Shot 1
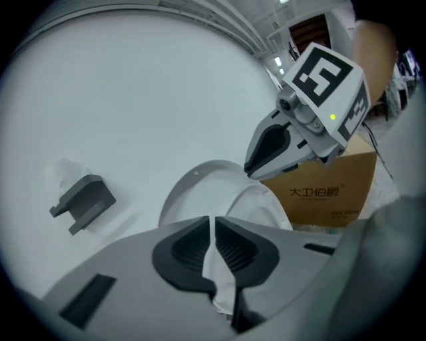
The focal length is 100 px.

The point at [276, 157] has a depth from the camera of 12.1 cm.
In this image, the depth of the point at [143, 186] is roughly 29.5 cm.
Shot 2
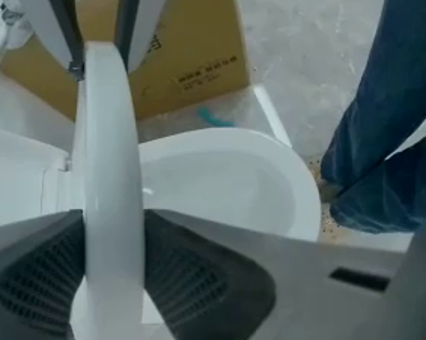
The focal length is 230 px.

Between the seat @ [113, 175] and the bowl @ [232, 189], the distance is 53.2 cm.
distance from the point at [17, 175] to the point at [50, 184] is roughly 8.1 cm
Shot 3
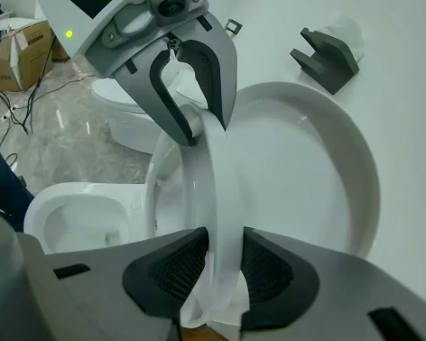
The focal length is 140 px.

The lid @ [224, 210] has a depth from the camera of 9.6 cm.
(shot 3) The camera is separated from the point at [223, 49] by 8.9 cm.
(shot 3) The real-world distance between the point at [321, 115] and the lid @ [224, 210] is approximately 14.3 cm.
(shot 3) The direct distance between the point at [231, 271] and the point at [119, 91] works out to 97.3 cm.
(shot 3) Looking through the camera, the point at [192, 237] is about 9.1 cm away.
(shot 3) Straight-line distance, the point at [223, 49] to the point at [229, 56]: 0.8 cm.
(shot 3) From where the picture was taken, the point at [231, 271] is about 8.9 cm away.
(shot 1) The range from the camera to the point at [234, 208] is 26.9 cm.
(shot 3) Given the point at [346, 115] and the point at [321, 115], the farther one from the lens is the point at [321, 115].
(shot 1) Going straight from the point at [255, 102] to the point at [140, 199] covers 127.1 cm.
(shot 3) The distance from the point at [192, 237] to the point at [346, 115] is 16.3 cm.
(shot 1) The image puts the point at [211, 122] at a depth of 50.3 cm.
